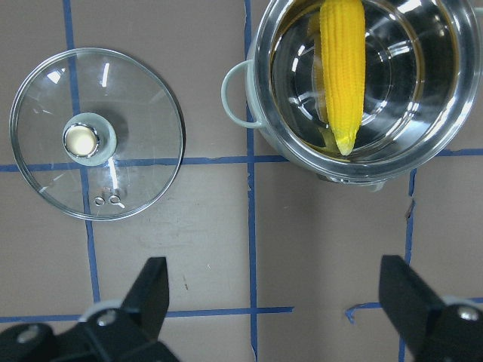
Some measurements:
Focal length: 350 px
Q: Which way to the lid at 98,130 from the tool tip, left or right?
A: Left.
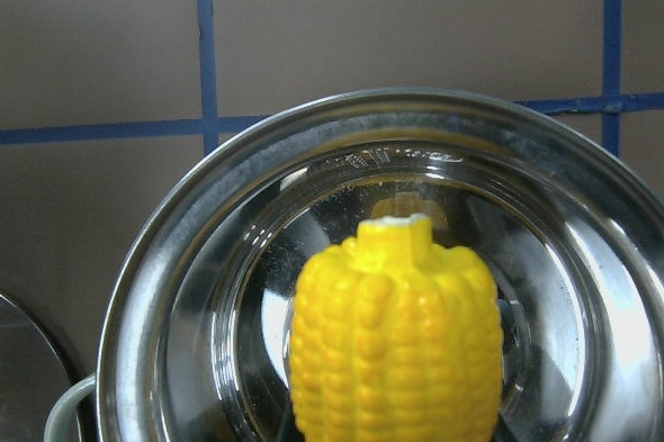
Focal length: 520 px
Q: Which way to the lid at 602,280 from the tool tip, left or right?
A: Right.
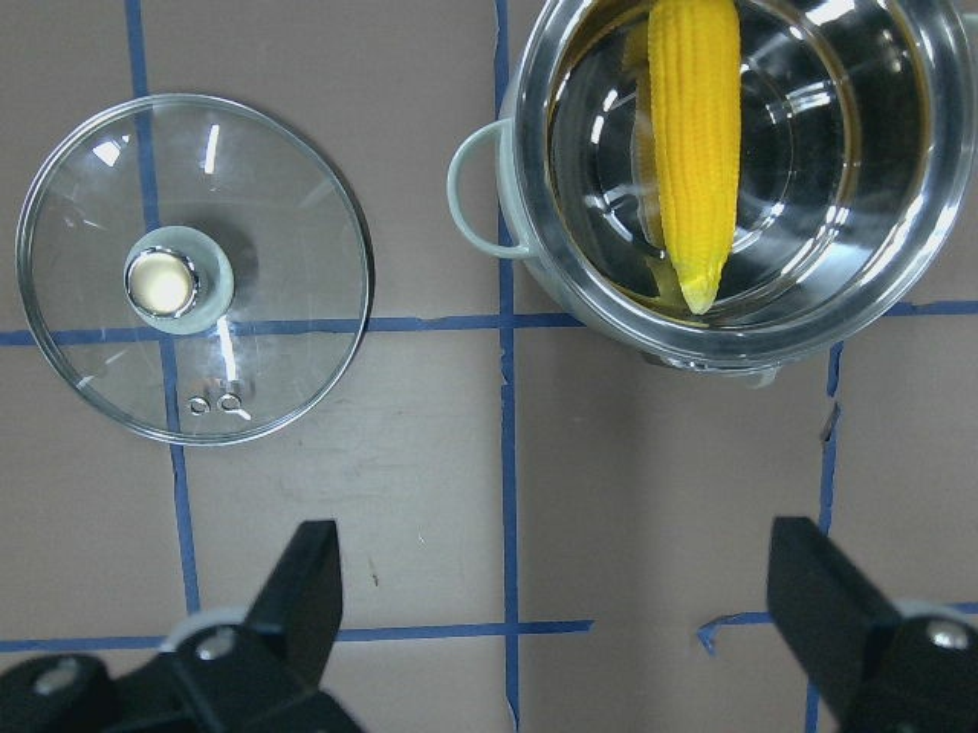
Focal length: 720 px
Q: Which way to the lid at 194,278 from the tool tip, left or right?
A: Left.
